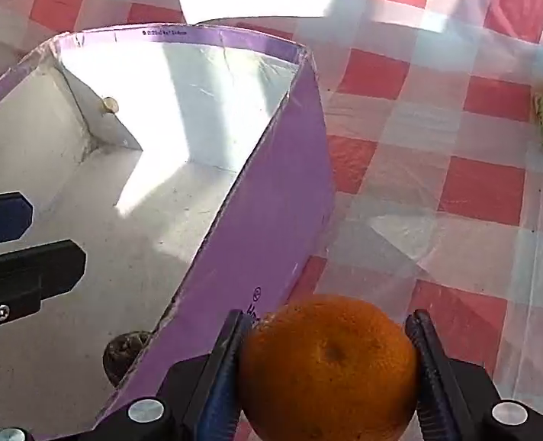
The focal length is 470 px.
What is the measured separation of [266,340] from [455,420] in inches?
1.73

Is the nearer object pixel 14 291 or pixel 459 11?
pixel 14 291

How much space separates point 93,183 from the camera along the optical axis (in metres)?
0.390

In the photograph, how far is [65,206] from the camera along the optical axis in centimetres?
38.1

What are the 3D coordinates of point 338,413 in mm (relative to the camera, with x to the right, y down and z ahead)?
(13, 39, 88)

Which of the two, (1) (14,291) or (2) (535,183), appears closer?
(1) (14,291)

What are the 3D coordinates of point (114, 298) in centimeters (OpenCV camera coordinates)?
(-11.0, 5.4, 31.0)

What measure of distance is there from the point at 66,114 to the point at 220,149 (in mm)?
151

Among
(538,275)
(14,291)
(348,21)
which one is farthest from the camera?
(348,21)

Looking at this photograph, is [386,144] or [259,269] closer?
[259,269]

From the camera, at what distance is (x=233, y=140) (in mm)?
337

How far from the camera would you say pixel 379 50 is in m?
0.413

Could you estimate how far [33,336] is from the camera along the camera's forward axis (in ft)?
0.994

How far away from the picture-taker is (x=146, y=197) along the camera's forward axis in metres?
0.365

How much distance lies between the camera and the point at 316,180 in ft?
0.889

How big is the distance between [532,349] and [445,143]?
174mm

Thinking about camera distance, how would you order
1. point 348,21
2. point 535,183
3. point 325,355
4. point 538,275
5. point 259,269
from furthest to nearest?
1. point 348,21
2. point 535,183
3. point 538,275
4. point 259,269
5. point 325,355

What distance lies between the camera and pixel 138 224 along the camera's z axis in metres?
0.348

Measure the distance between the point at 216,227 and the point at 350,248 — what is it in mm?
145

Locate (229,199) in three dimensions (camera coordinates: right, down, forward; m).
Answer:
(-0.016, -0.008, 0.177)

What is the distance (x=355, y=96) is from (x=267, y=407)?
0.344 metres

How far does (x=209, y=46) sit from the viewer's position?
287 millimetres

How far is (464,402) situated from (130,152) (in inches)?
14.72
